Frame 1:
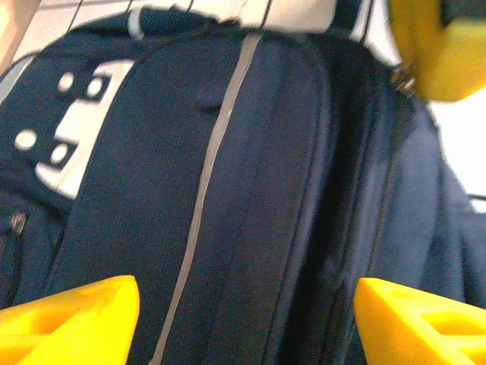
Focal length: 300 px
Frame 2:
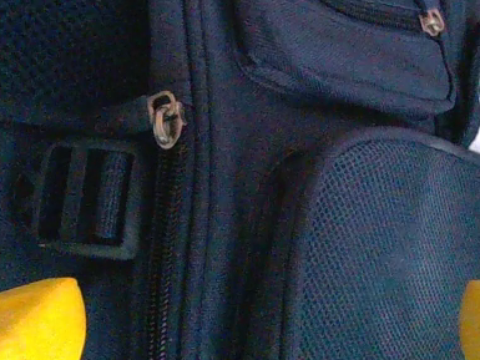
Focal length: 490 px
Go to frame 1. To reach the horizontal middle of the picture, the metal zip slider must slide left.
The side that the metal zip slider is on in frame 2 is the left.
